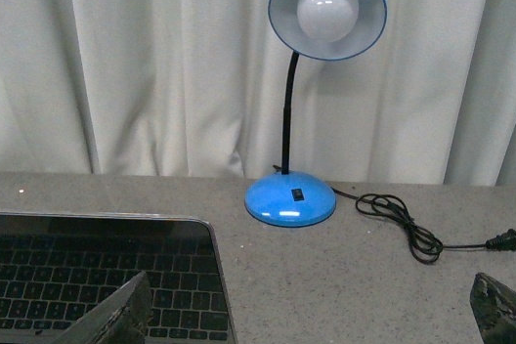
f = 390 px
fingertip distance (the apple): Not in this picture
blue lamp position in the image: (315, 15)
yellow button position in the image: Can't see any yellow button
